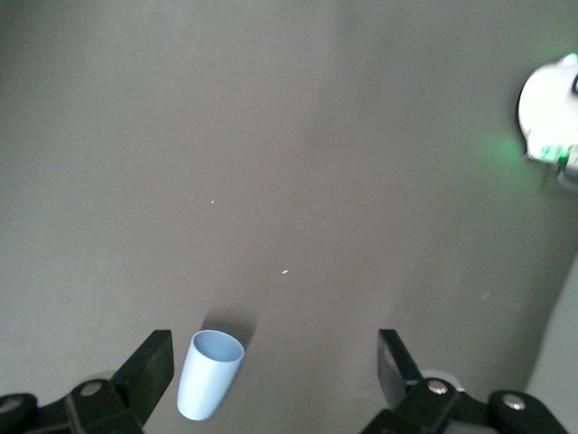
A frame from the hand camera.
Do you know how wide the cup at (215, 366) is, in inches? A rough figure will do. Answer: about 3 in
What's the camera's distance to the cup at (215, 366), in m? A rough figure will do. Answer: about 0.47 m
